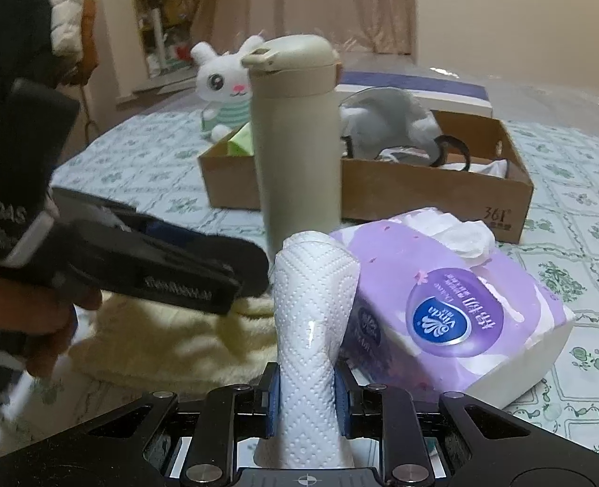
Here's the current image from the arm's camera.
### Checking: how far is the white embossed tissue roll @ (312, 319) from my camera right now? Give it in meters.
Around 0.139 m

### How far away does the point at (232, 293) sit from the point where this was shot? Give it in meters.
Around 0.169 m

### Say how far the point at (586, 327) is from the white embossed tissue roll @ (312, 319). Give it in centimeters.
Around 22.9 cm

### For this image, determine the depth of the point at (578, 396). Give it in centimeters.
Around 15.7 cm

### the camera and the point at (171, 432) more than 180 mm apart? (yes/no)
No

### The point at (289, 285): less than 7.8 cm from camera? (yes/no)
No

